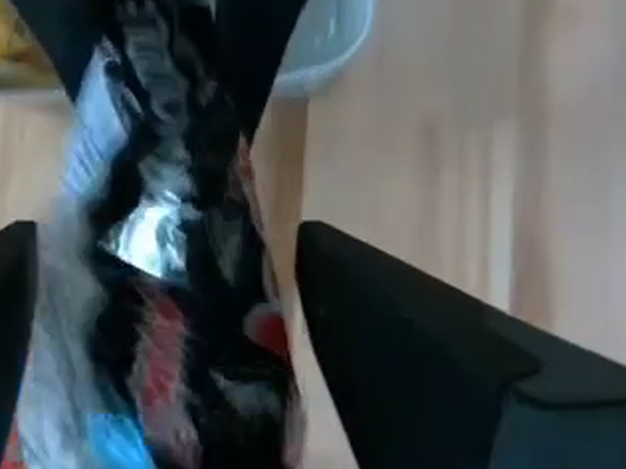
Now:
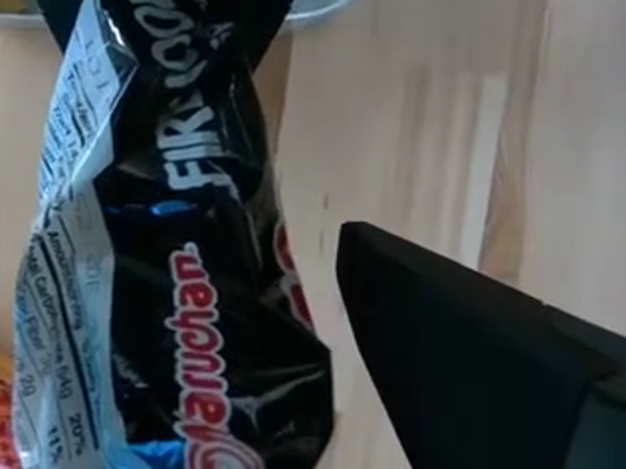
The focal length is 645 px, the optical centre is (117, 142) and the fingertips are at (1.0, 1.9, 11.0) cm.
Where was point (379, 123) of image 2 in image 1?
[399, 174]
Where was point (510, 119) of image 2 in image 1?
[524, 164]
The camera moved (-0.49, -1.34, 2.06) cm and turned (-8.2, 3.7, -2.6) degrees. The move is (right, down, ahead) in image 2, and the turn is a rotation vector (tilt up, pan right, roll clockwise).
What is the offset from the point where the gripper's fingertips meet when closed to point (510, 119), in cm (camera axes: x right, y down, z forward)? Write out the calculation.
Match in image 1: (524, 164)
Lens distortion: small
With the camera's turn undone = (524, 164) rotated by (8.2, -3.7, 2.6) degrees = (470, 89)
Shift in x = 470 − 510 = -40 px
Pixels from centre = 470 − 117 = 353 px
Depth = (focal length × move right − pixels from centre × move ahead) / shift = (645 × (-0.49) − 353 × 2.06) / (-40) = (-316.05 − 727.18) / (-40) = -1043.23 / (-40) = 26.1 cm
Right of the camera ≈ 16.1 cm
Down from the camera ≈ -0.9 cm
From the fingertips = (right, down, depth) − fingertips = (16.1, -0.9, 26.1) − (1.0, 1.9, 11.0) = (15.1, -2.8, 15.1) cm
Would closing now pinch that exact spot? no
